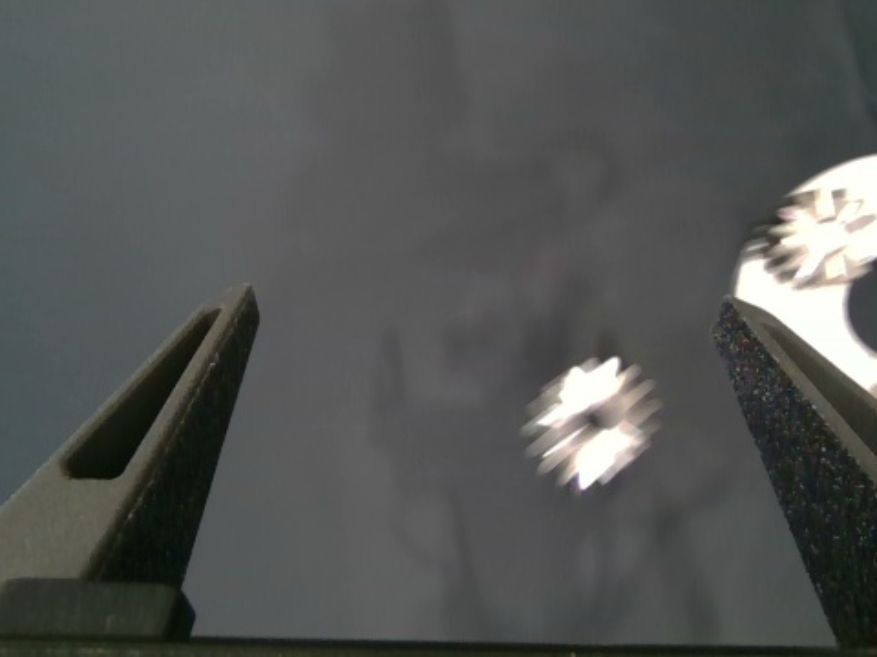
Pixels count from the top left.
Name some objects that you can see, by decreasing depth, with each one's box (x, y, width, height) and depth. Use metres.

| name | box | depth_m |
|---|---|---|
| silver metal gear | [523, 358, 138, 133] | 0.298 |
| silver metal gear | [764, 190, 111, 98] | 0.285 |

